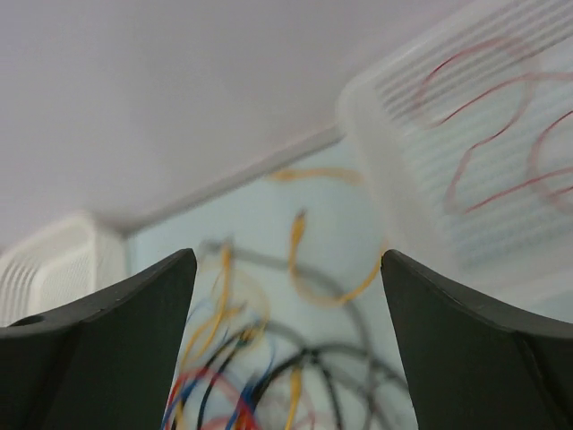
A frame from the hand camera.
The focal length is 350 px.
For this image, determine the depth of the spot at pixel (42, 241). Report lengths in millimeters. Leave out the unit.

670

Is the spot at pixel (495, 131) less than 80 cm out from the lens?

Yes.

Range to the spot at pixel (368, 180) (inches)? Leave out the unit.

13.6

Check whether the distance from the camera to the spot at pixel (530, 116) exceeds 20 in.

No.

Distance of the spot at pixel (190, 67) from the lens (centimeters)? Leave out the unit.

37.4

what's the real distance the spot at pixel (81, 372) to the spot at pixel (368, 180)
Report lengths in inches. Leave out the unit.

12.1

